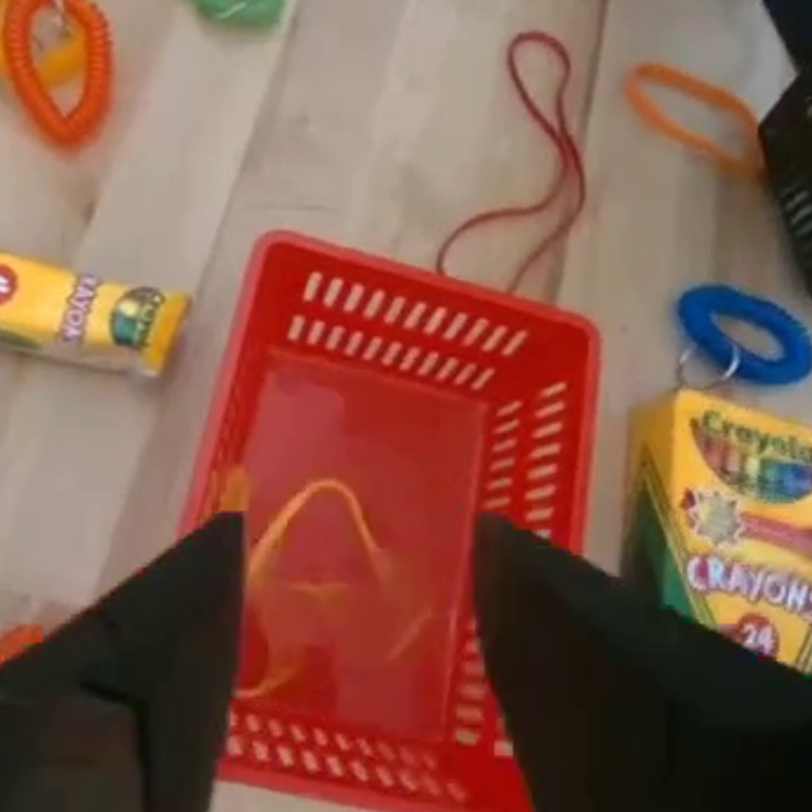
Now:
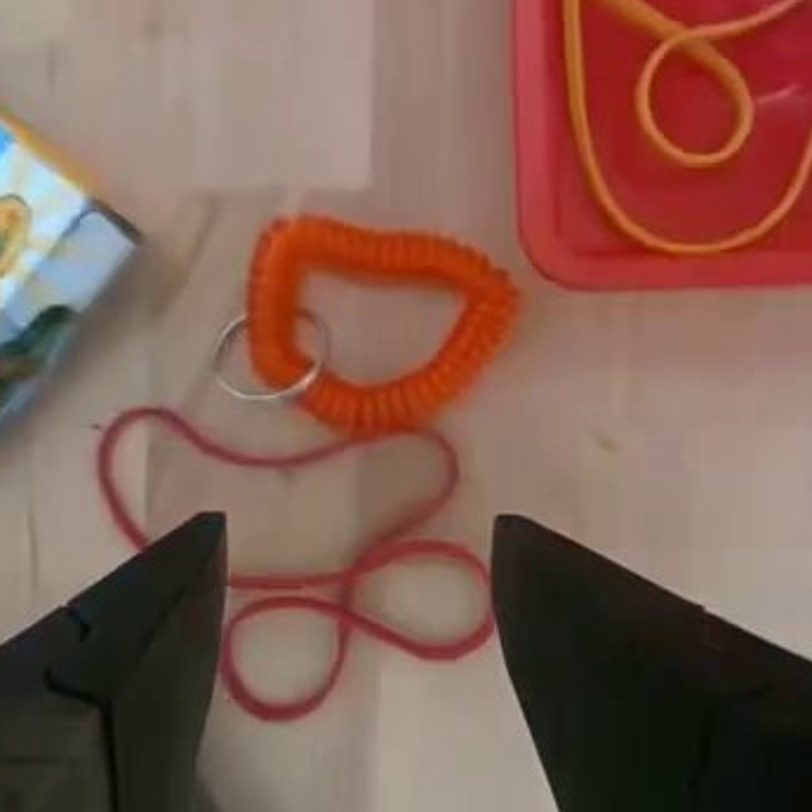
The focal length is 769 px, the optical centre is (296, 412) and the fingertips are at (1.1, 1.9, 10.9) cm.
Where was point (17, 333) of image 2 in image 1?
out of view
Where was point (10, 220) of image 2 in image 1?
out of view
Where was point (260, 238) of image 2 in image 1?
[2, 635]
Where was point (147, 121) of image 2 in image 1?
out of view
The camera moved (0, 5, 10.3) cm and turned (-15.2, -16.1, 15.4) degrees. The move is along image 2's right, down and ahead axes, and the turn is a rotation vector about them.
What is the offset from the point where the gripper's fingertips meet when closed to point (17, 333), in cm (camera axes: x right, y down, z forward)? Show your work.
Same point in image 1: out of view, so can't triangulate
Depth by eye ≈ 14.7 cm
Right of the camera = (x − centre x) × depth ÷ focal length = (17 − 296) × 14.7 ÷ 769 = -5.3 cm
Down from the camera = (y − centre y) × depth ÷ focal length = (333 − 412) × 14.7 ÷ 769 = -1.5 cm
Offset = (right, down, depth) − fingertips = (-5.3, -1.5, 14.7) − (1.1, 1.9, 10.9) = (-6.4, -3.4, 3.8) cm
Between the fingers? no
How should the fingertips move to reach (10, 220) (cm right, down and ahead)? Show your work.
Same point in image 1: out of view, so can't triangulate
Depth by eye ≈ 14.4 cm
Right of the camera = (x − centre x) × depth ÷ focal length = (10 − 296) × 14.4 ÷ 769 = -5.4 cm
Down from the camera = (y − centre y) × depth ÷ focal length = (220 − 412) × 14.4 ÷ 769 = -3.6 cm
Offset = (right, down, depth) − fingertips = (-5.4, -3.6, 14.4) − (1.1, 1.9, 10.9) = (-6.5, -5.5, 3.5) cm
Between the fingers? no
